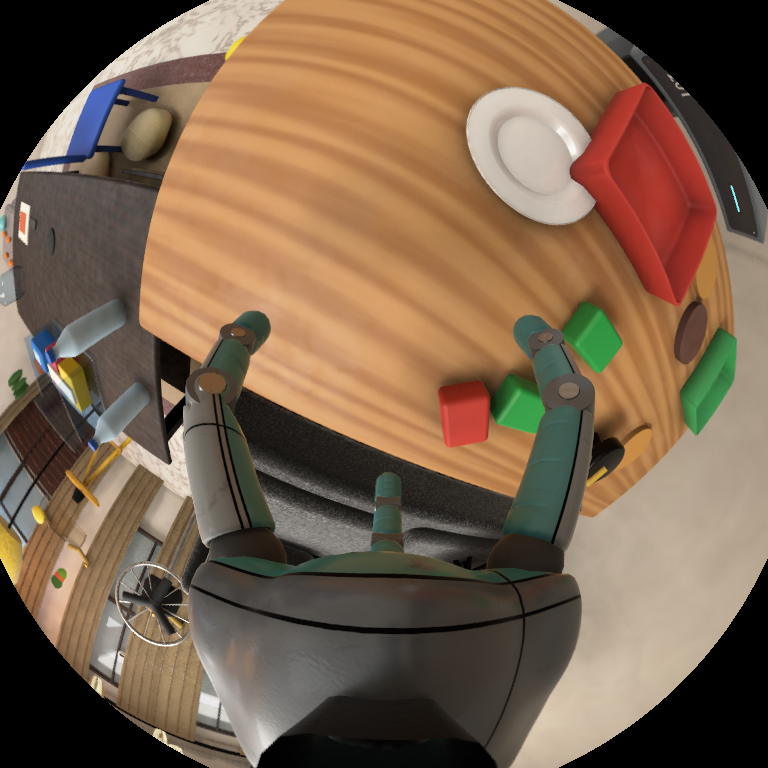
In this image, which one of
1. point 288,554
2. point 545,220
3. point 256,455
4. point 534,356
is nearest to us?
point 534,356

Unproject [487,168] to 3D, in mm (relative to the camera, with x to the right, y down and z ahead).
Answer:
(64, -134, 108)

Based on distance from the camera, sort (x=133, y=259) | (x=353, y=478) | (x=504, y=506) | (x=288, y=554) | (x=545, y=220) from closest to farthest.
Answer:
(x=545, y=220)
(x=133, y=259)
(x=353, y=478)
(x=288, y=554)
(x=504, y=506)

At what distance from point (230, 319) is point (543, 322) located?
0.719 feet

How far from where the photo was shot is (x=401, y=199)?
13.4 cm

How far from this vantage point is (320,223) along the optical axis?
0.143m

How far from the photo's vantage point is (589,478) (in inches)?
8.77

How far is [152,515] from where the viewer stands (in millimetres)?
1761

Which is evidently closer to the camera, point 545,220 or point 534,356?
point 534,356

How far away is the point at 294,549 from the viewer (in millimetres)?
1114

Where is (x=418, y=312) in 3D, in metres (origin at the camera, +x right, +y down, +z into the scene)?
(0.025, -0.052, 0.177)

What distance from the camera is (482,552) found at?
1162mm

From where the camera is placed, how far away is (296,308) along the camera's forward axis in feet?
0.581

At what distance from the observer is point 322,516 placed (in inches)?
36.19

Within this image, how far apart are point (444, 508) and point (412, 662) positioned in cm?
121.4

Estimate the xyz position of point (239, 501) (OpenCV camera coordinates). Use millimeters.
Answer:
(-32, 26, 46)

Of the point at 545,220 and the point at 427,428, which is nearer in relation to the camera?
the point at 545,220

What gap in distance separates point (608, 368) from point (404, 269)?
0.758ft

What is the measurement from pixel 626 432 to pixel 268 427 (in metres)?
1.047

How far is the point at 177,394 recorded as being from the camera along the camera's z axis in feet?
4.177

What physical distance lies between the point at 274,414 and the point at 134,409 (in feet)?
1.854

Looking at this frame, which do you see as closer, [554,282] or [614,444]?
[554,282]

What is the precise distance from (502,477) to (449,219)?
0.288m
